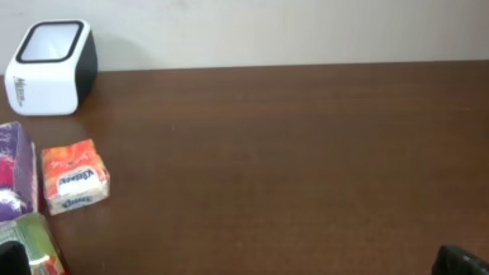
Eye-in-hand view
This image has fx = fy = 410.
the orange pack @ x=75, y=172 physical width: 0.05 m
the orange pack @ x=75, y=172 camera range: 0.37 m
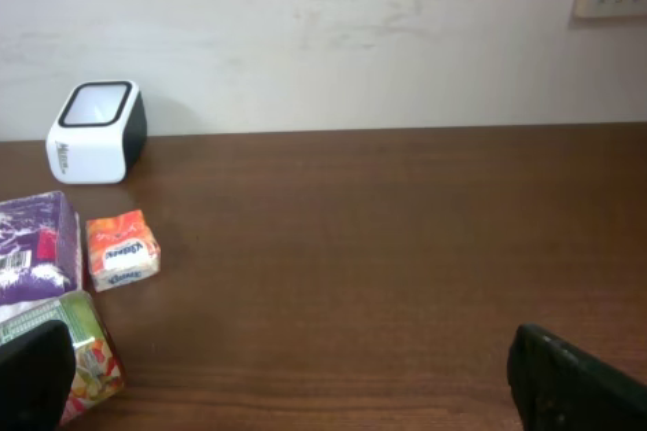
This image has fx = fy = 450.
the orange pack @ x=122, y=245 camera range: 0.37 m
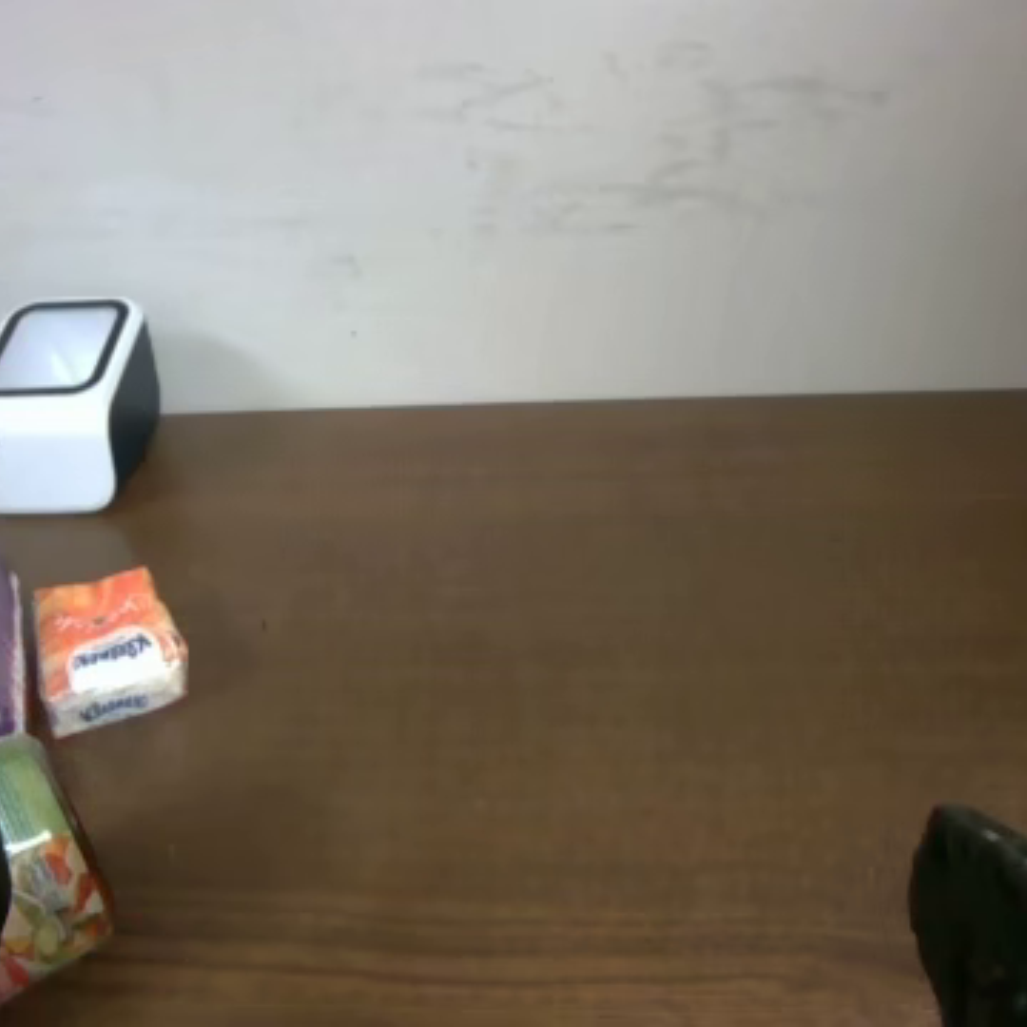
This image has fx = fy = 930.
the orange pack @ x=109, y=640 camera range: 0.37 m
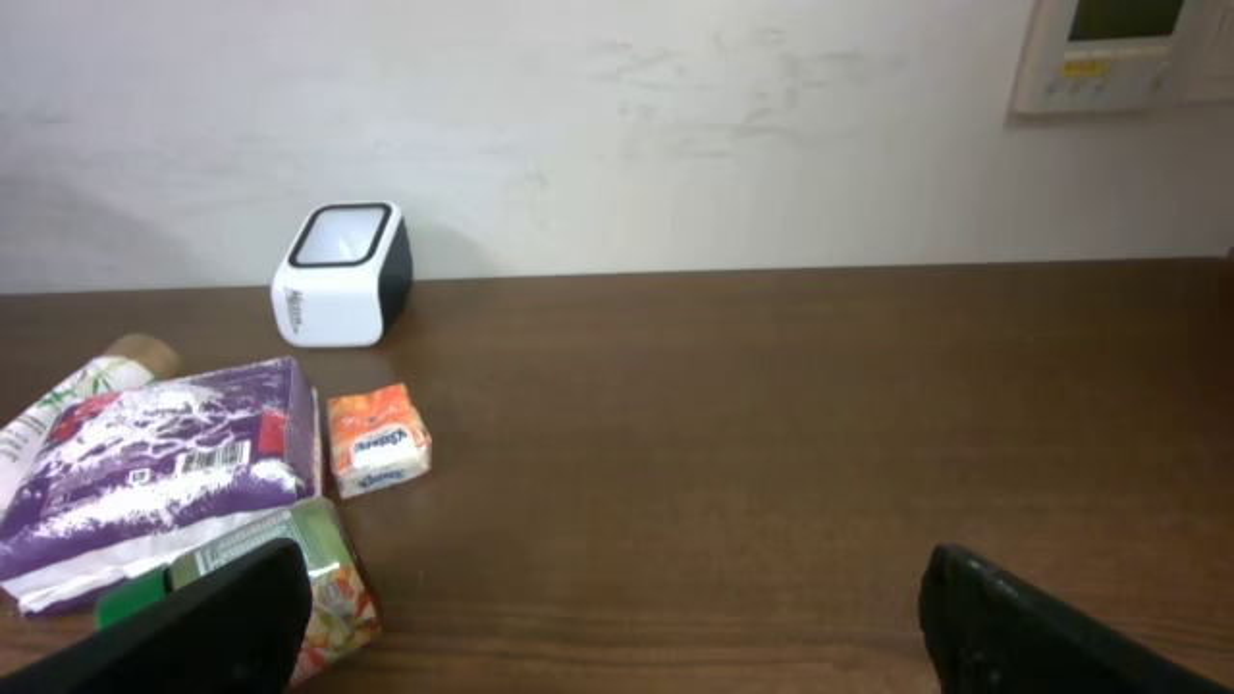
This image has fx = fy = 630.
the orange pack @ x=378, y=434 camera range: 0.37 m
